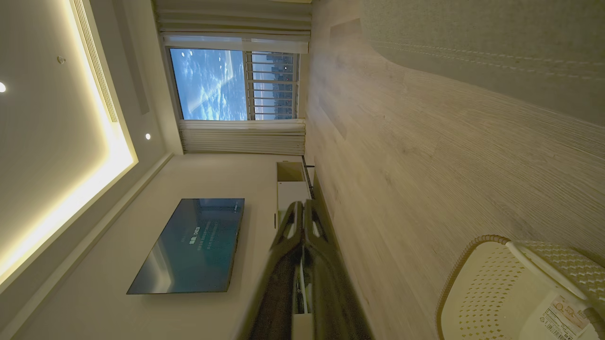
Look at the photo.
How much more distant from the viewpoint is the spot at pixel (220,43) than the spot at pixel (60,74)?

By about 3.6 feet.

How far into the scene is the television @ (189,246), counting from the camera?

Its depth is about 6.6 feet.

Can you tell how far the spot at pixel (341,73) is from the camera?

Its depth is about 5.8 feet.

Which is farther from the spot the photo was taken from, the basket @ (487,288) or the spot at pixel (90,211)?

The spot at pixel (90,211), by depth.

distance from the television @ (189,246) to the basket @ (487,288)?

My estimate is 6.9 feet.

